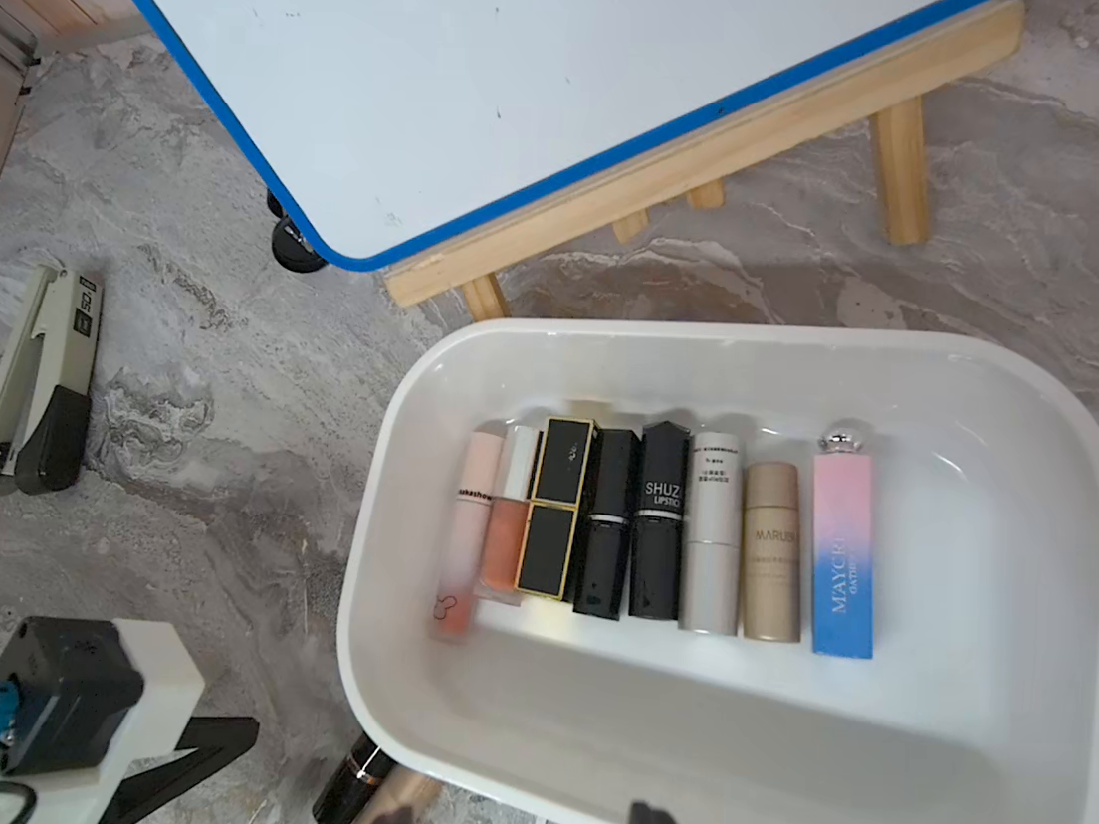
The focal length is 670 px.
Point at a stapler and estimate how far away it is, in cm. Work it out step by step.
Position in the image: (30, 445)
Endpoints: (14, 490), (86, 278)
Span in the image = sqrt((86 - 14)^2 + (490 - 278)^2) = 224 px
Real span ≈ 14.7 cm
Depth = focal length * real span / span in the image = 670 * 14.7 / 224 = 44.0 cm
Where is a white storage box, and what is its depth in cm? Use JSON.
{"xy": [893, 789], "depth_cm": 23.0}
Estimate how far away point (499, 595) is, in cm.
30.0
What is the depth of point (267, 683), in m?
0.358
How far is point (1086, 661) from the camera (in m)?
0.183
